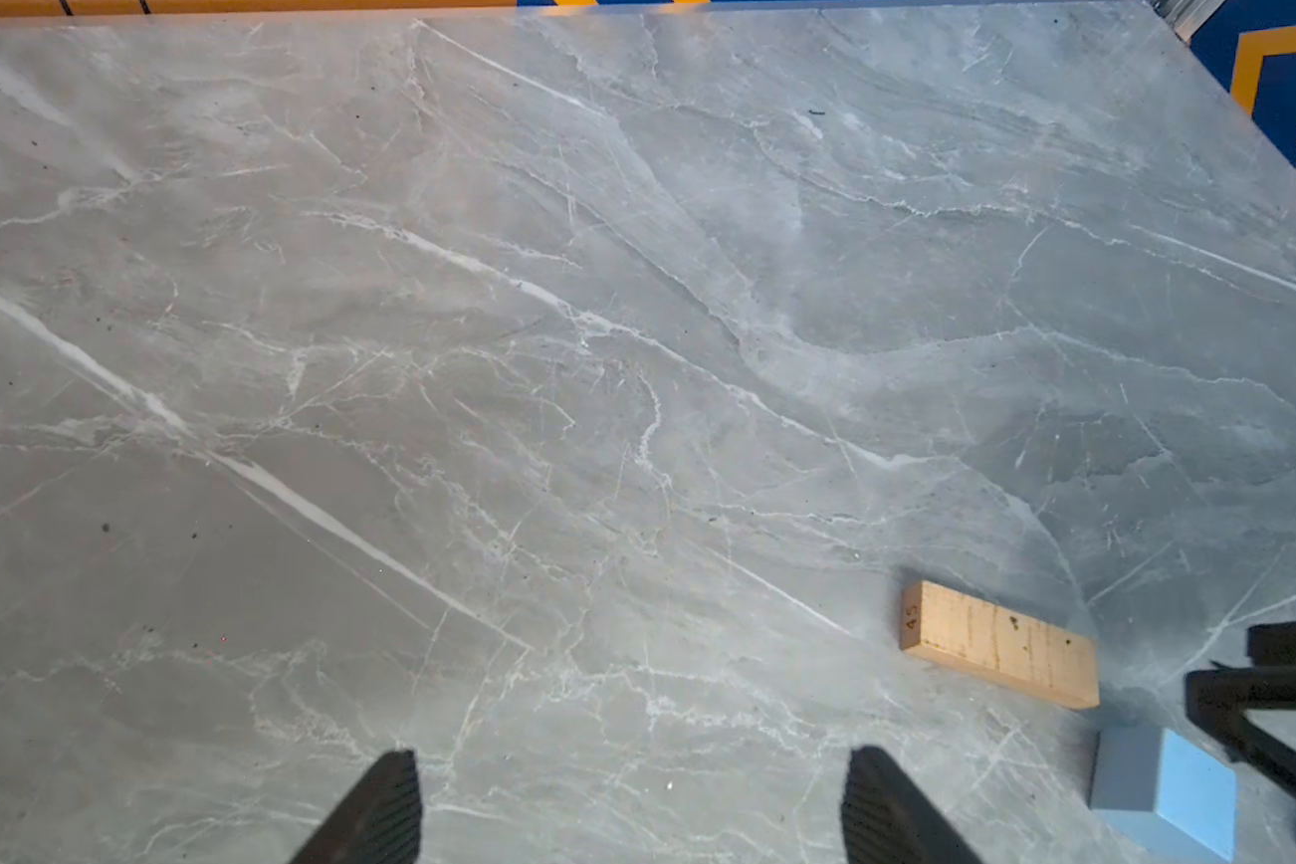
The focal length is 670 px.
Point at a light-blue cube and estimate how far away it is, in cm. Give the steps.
Location: (1166, 787)
Edges: (1157, 853), (1176, 733)
Size in the image = sqrt((1176 - 1157)^2 + (853 - 733)^2) = 121 px
True size: about 4.2 cm
Depth = focal length * true size / size in the image = 670 * 4.2 / 121 = 23.3 cm
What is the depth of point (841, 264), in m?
0.354
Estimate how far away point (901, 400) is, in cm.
32.2
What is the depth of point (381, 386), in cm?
27.3
